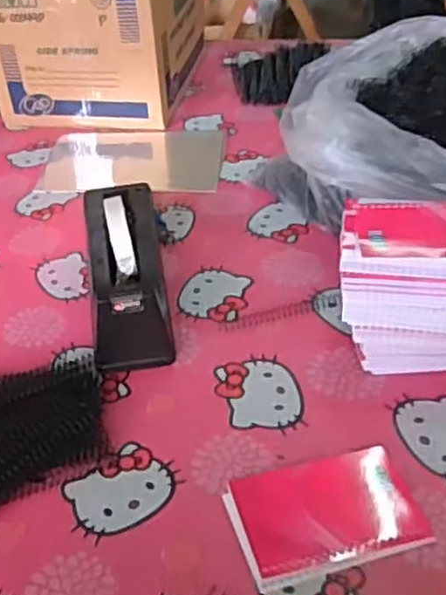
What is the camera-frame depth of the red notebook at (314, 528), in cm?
52.0
